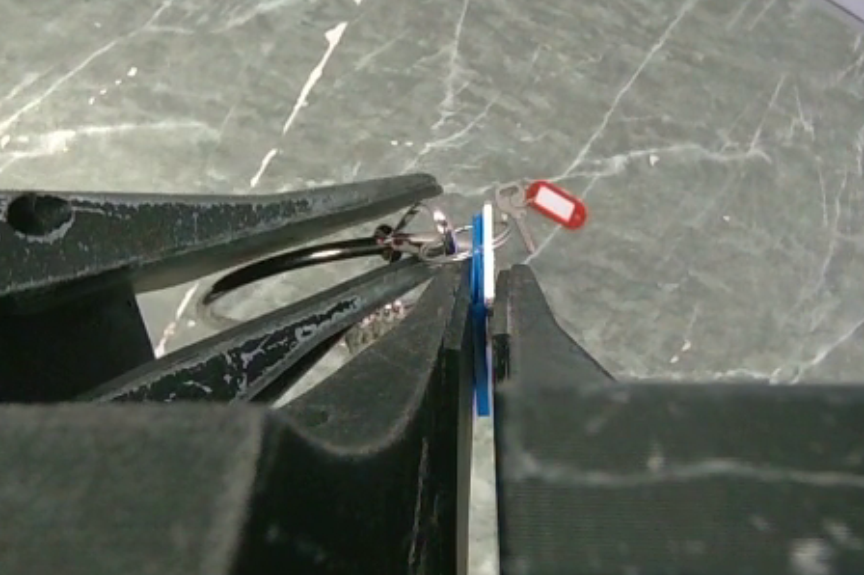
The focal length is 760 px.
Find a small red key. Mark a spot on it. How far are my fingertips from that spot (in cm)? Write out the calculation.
Where the fingertips would meet: pixel (505, 271), depth ≈ 14.9 cm
Small red key: pixel (548, 199), depth ≈ 55.3 cm
Forward = object depth − fingertip depth = 55.3 − 14.9 = 40.4 cm
Right of the fingertips ≈ 2.3 cm
Down from the fingertips ≈ -0.7 cm
Distance = √(forward² + right² + down²) = √(40.4² + 2.3² + (-0.7)²) = 40.5 cm
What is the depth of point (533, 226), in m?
0.548
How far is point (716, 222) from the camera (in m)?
0.607
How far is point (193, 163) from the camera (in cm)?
47.7
